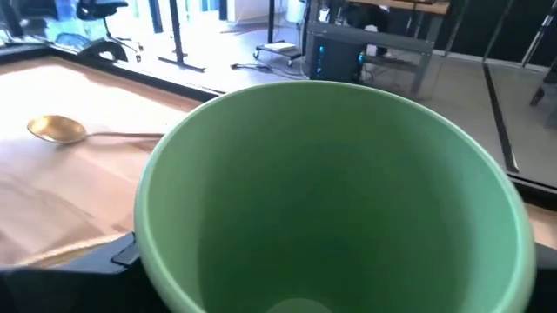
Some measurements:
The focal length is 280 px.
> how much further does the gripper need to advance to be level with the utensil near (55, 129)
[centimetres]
21.0 centimetres.
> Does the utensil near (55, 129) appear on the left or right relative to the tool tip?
Left.
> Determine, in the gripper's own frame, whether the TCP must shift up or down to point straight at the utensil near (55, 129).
Down.
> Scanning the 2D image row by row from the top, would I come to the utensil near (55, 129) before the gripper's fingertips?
Yes.
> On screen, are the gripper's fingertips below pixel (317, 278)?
No.
